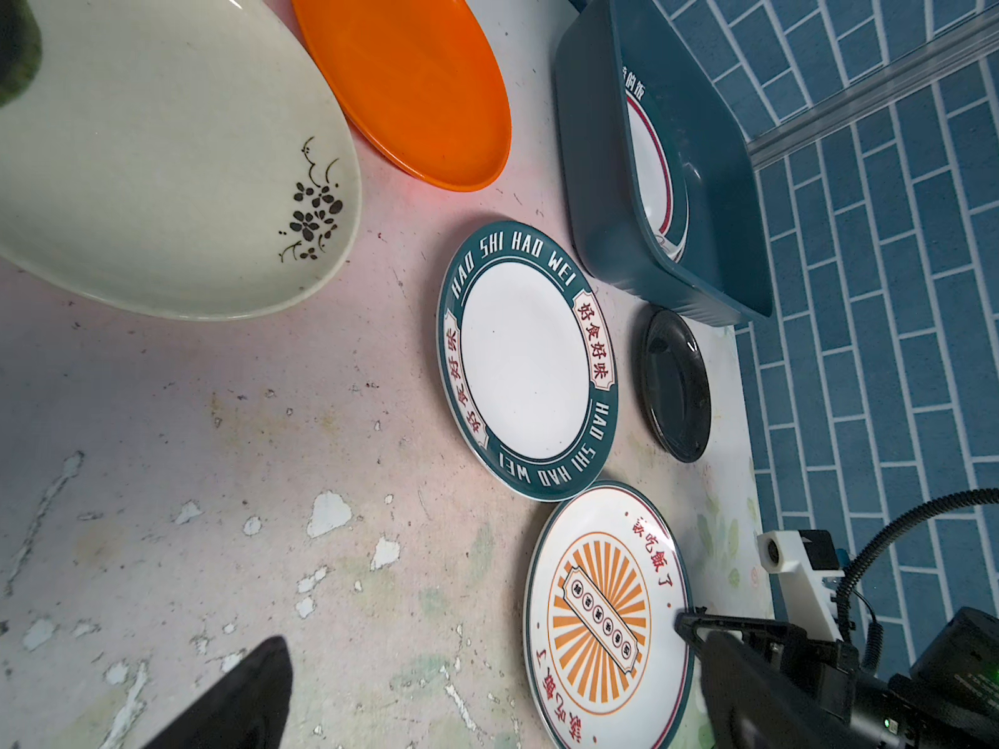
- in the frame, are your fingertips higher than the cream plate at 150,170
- no
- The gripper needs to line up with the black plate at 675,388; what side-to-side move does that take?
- right: 19.8cm
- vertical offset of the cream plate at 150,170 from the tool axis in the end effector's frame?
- up: 9.3cm
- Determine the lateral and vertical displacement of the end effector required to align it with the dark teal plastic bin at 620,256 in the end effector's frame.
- right: 10.5cm, up: 3.9cm
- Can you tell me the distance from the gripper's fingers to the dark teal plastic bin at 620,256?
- 31.1cm
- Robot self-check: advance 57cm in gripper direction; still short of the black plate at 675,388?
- no
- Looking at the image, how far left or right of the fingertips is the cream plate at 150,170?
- left: 13.6cm
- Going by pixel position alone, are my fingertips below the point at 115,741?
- no
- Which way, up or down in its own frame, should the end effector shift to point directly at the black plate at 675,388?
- down
